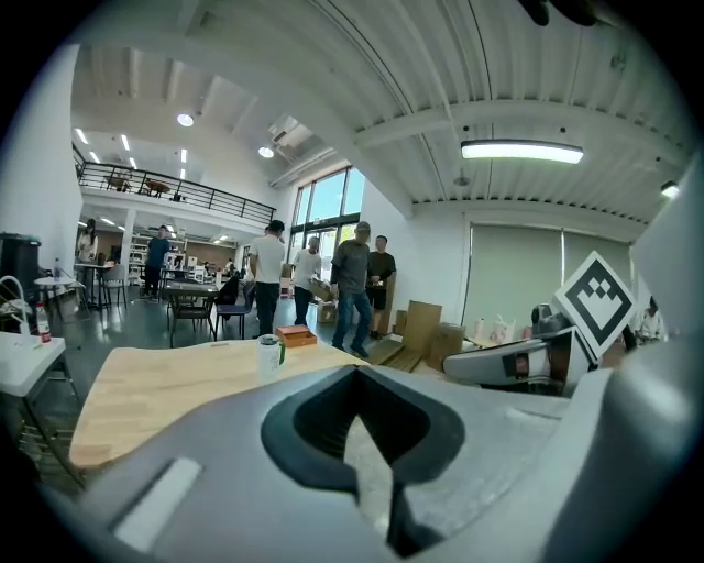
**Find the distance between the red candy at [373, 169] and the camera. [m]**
Red candy not found.

**Point to any box.**
[294, 335]

